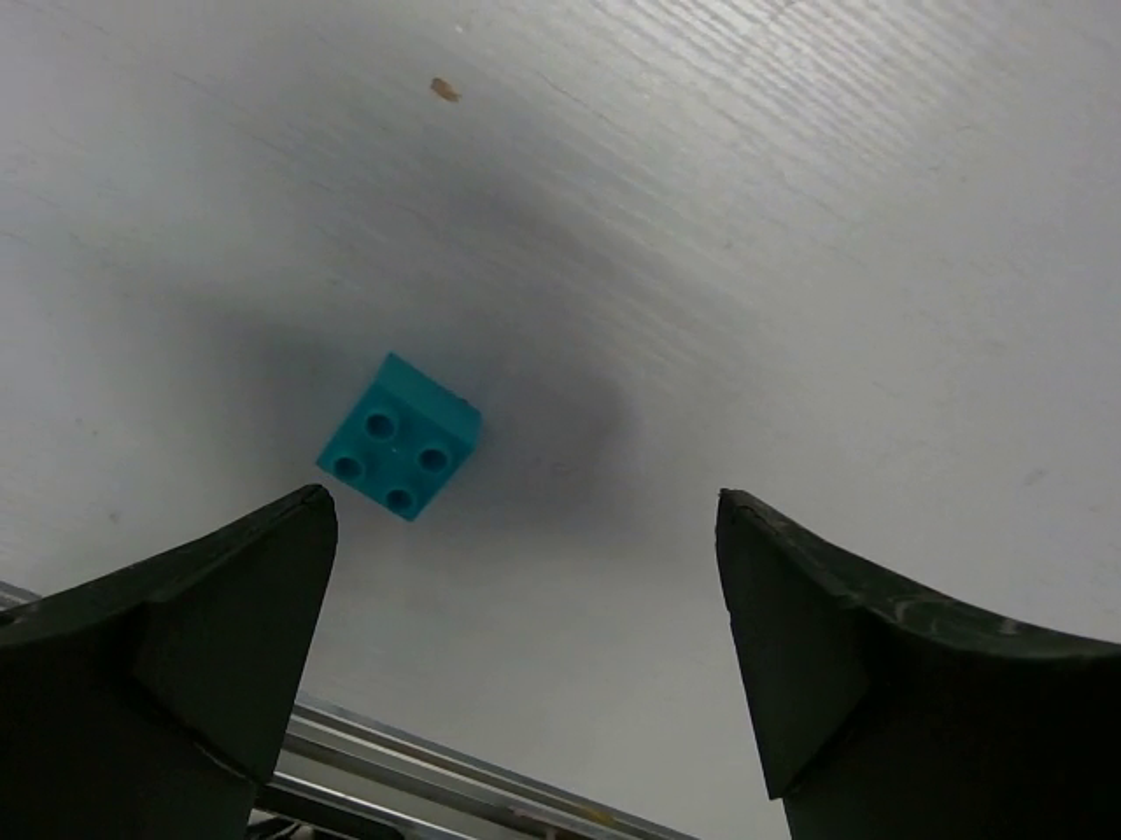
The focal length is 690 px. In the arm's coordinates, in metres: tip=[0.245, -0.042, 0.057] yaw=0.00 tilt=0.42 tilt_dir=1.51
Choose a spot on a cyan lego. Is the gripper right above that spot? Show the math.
Cyan lego: at (410, 433)
Spot straight below the gripper: (525, 406)
Error right in the image ≈ -0.029 m
Error up in the image ≈ 0.001 m
Image right, in the arm's axes = (cos(yaw), sin(yaw)) = (cos(0.00), sin(0.00)) = (1.000, 0.000)
Image up, in the arm's axes = (-sin(yaw), cos(yaw)) = (0.000, 1.000)
Move = error right × image right + error up × image up = -0.029 × (1.000, 0.000) + 0.001 × (0.000, 1.000) = (-0.029, 0.001) m
New position = tip + move = (0.245, -0.042) + (-0.029, 0.001) = (0.216, -0.041) m
Length of the move = √((-0.029)² + 0.001²) = 0.029 m
Lined up (within 0.02 m)? 0.029 ≥ 0.02, so no
